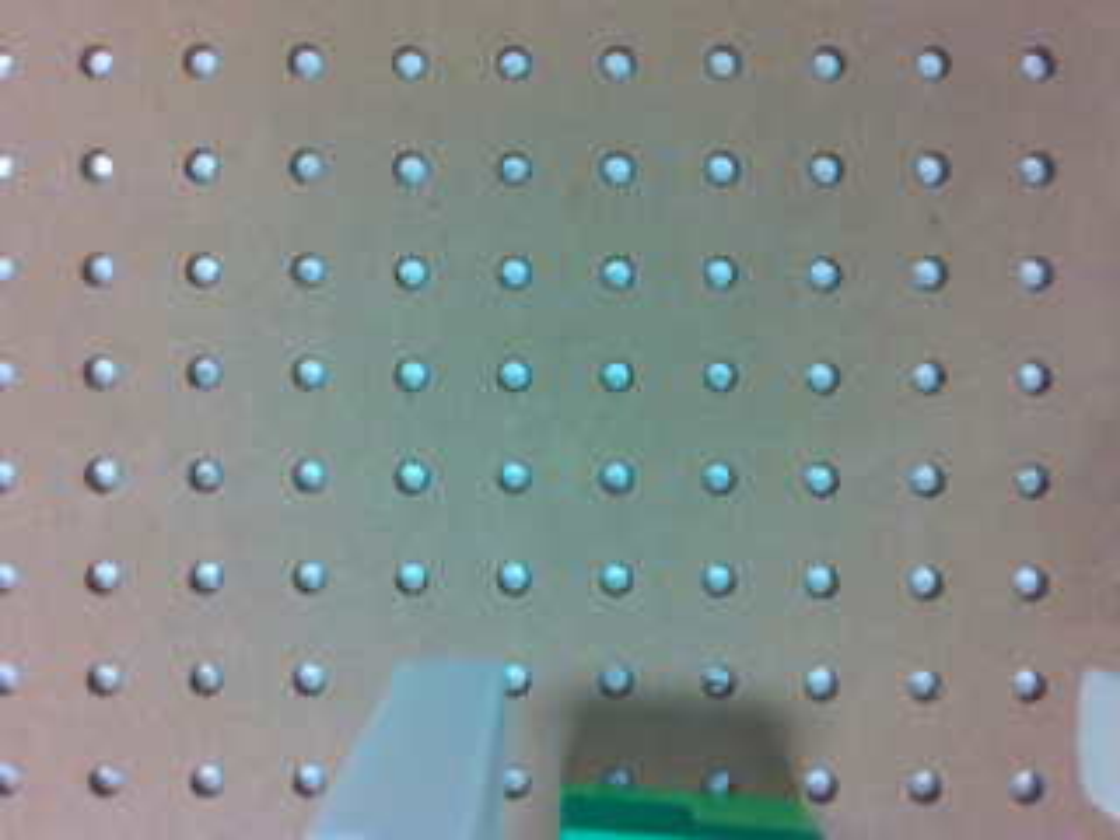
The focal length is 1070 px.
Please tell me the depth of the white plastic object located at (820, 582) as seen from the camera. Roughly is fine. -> roughly 27 centimeters
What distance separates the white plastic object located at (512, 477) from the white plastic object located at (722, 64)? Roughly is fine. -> roughly 11 centimeters
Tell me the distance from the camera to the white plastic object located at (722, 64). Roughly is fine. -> roughly 26 centimeters
